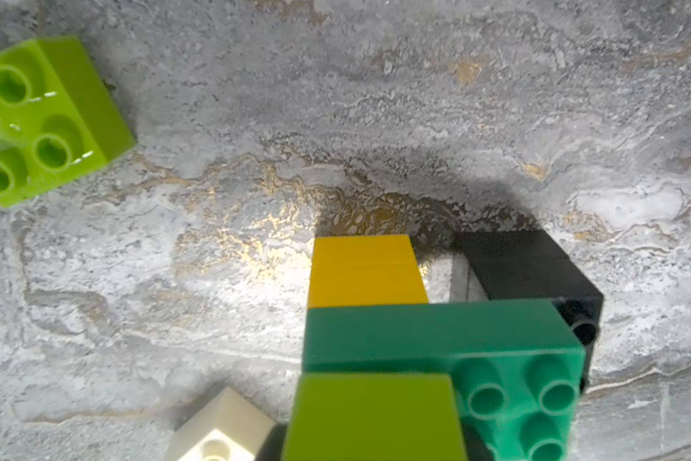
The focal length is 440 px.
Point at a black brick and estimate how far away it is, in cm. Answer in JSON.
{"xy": [523, 263], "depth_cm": 13.1}
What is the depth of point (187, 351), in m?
0.158
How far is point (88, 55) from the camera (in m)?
0.121
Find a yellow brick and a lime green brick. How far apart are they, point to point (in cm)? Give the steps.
Yellow brick: pixel (363, 271), depth ≈ 12.0 cm
Lime green brick: pixel (374, 442), depth ≈ 7.1 cm
Gap in the image plane ≈ 2.0 cm
Depth gap = 12.0 - 7.1 = 4.9 cm
Total distance = sqrt(gap in the image plane^2 + depth gap^2) = sqrt(2.0^2 + 4.9^2) = 5.3 cm
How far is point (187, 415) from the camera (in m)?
0.168
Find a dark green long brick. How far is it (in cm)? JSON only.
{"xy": [505, 370], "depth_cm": 8.8}
